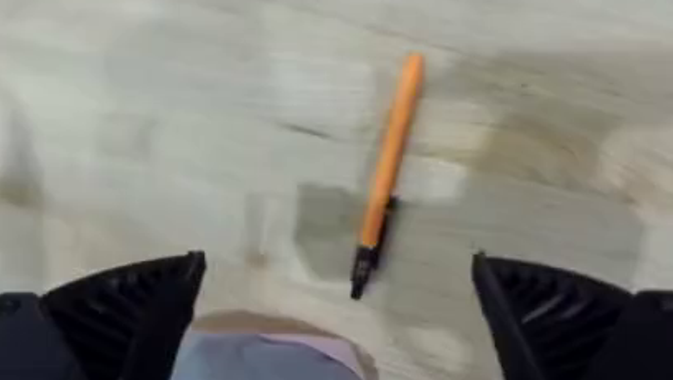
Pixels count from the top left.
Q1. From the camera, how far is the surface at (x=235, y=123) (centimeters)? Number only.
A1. 37.0

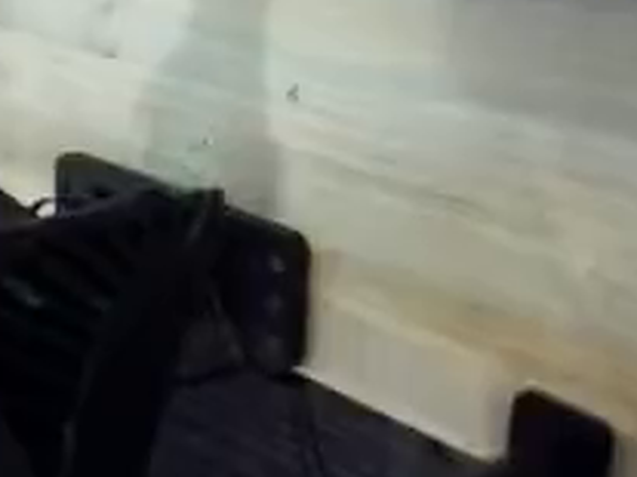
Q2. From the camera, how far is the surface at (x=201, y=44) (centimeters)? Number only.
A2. 58.2

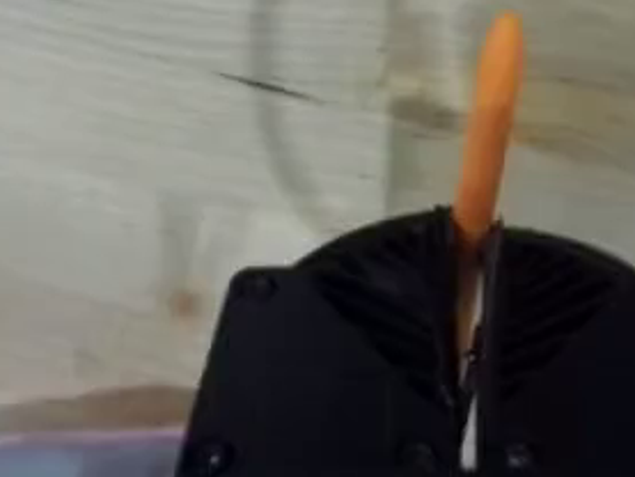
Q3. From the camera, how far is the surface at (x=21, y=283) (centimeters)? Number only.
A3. 32.5

